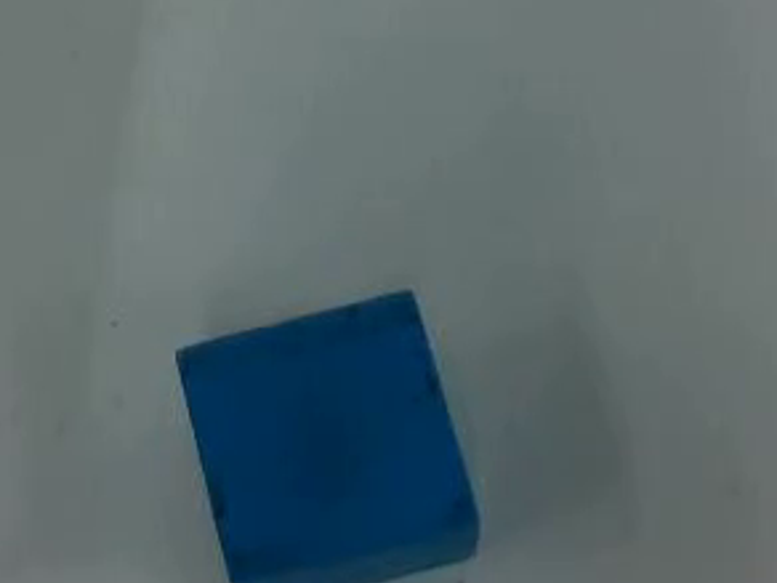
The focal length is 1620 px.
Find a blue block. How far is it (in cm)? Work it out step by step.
Location: (328, 453)
Edge pixels: (210, 483), (449, 420)
Size in the image = √((449 - 210)² + (483 - 420)²) = 247 px
True size ≈ 4.7 cm
Depth = focal length · true size / size in the image = 1620 · 4.7 / 247 = 30.8 cm
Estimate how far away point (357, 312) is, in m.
0.317
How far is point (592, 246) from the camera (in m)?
0.368
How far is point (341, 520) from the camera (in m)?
0.305
